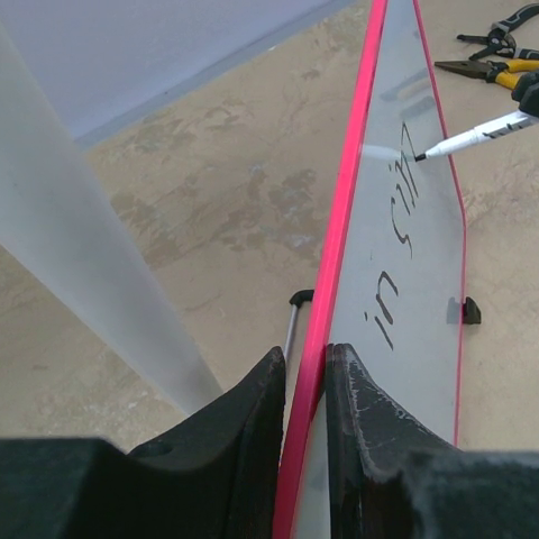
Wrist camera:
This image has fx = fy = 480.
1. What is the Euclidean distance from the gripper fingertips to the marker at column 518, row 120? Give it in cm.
18.1 cm.
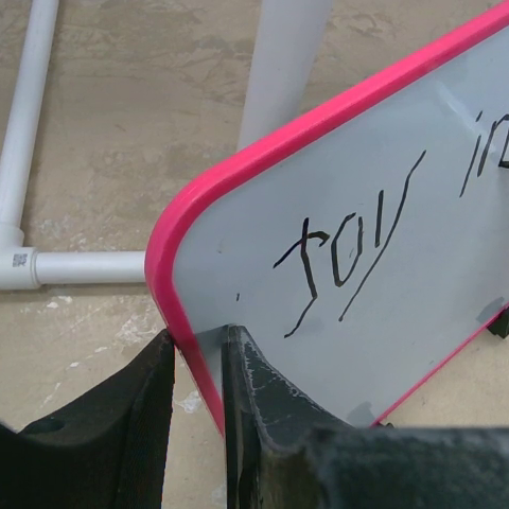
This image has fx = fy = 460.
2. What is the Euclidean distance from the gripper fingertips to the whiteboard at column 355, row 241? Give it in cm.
6.2 cm.
